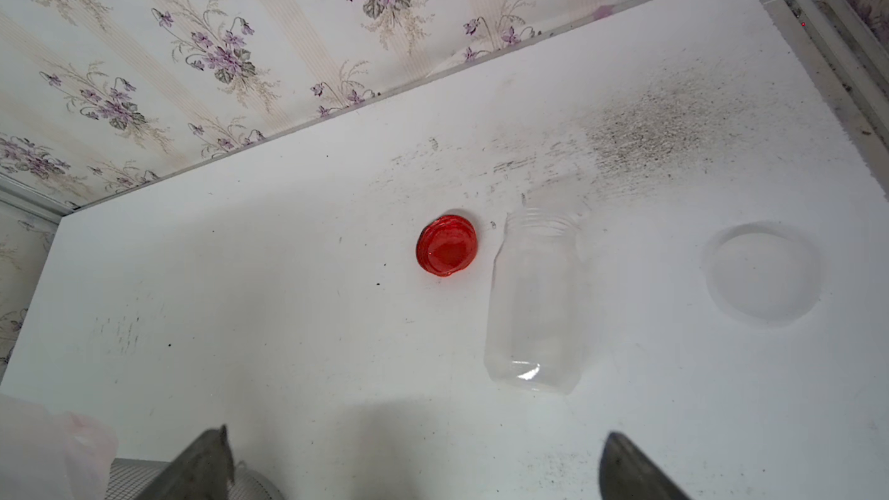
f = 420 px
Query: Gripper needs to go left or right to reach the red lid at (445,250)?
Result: Relative to the end effector, the red lid at (445,250) falls on the right.
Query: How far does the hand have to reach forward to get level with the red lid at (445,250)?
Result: The approach depth from the fingertips to the red lid at (445,250) is about 32cm.
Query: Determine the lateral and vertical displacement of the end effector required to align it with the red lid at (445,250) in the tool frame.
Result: The in-plane displacement from the gripper axis to the red lid at (445,250) amounts to 3cm to the right and 14cm down.
